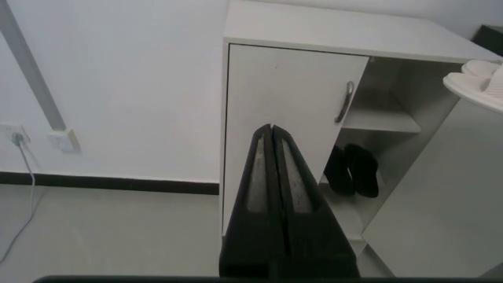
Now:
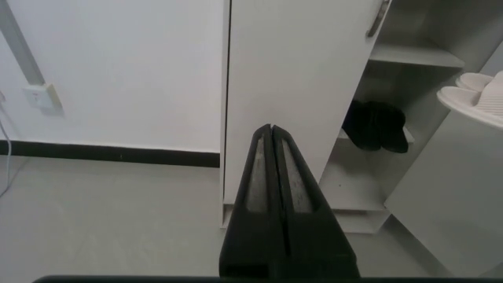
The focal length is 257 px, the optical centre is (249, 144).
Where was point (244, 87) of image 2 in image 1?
[239, 157]
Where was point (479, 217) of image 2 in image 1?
[431, 255]
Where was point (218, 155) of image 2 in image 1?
[217, 184]
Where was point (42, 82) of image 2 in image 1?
[64, 128]
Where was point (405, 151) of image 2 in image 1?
[376, 195]
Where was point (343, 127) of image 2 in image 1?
[324, 173]
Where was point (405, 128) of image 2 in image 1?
[377, 173]
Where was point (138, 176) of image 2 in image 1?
[147, 204]
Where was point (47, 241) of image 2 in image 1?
[70, 267]
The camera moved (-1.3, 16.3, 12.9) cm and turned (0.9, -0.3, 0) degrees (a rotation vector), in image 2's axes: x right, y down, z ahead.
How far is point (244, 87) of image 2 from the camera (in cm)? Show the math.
Same point in image 1: (239, 157)
Lens distortion: small
With the camera's turn undone = (239, 157) rotated by (-0.9, 0.3, 0) degrees = (240, 161)
Shift in y = 161 − 87 = 74 px
Pixels from centre = 161 − 144 = 17 px
Depth = (focal length × move down − pixels from centre × move ahead) / shift = (257 × 16.3 − 17 × 12.9) / 74 = (4189.1 − 219.3) / 74 = 3969.8 / 74 = 53.6 cm
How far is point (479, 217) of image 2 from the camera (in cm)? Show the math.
Same point in image 1: (431, 255)
Lens distortion: small
With the camera's turn undone = (431, 255) rotated by (-0.9, 0.3, 0) degrees = (434, 260)
Shift in x = 434 − 479 = -45 px
Pixels from centre = 434 − 249 = 185 px
Depth = (focal length × move right − pixels from centre × move ahead) / shift = (257 × (-1.3) − 185 × 12.9) / (-45) = (-334.1 − 2386.5) / (-45) = -2720.6 / (-45) = 60.5 cm
